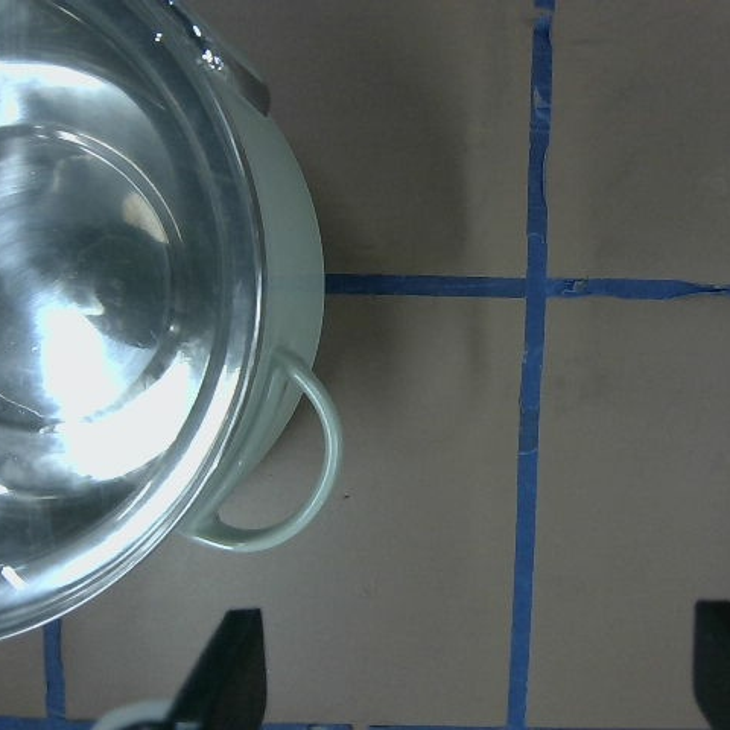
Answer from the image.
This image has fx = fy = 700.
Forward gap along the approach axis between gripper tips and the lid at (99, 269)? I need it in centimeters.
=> 15.4
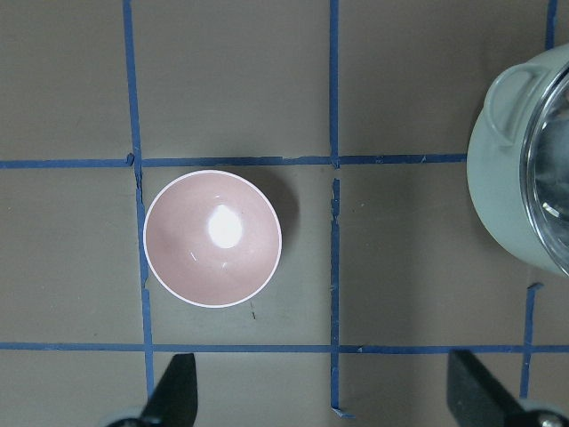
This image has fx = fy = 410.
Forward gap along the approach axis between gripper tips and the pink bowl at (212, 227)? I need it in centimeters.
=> 34.0
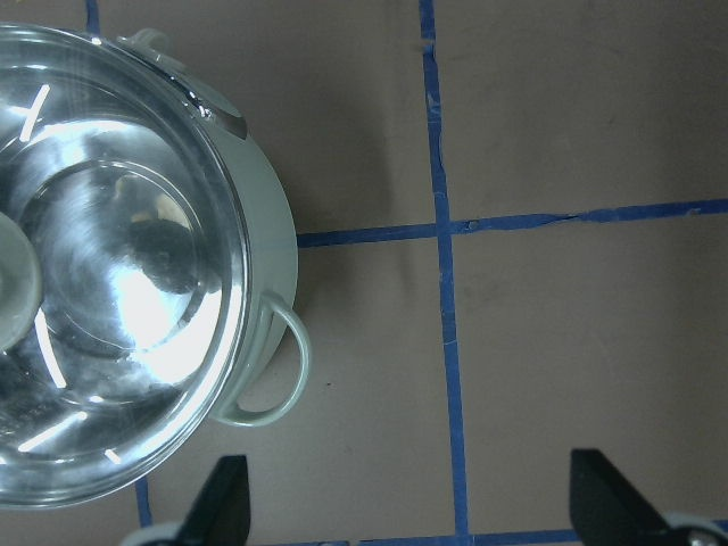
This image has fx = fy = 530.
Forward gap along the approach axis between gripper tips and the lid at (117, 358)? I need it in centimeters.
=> 18.8
